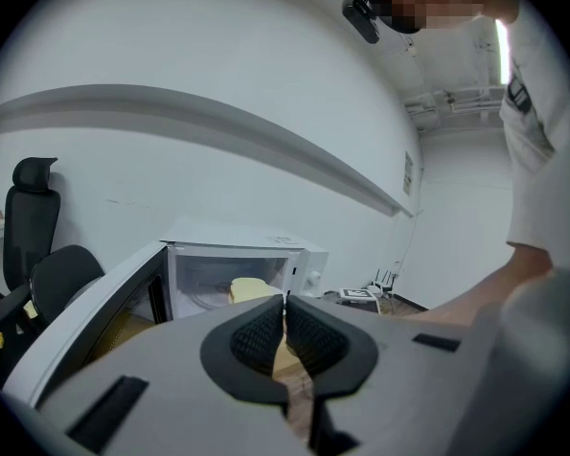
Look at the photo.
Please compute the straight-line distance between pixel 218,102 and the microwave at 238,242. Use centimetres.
61.0 cm.
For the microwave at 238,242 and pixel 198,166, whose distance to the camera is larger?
Pixel 198,166.
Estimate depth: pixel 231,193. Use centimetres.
72.1 cm.
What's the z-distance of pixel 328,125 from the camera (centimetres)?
77.0 cm.
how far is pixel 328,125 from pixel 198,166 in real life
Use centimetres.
78.9 cm.
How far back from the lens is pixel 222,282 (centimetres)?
49.4 cm.
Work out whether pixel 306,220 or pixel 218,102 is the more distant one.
Pixel 306,220.
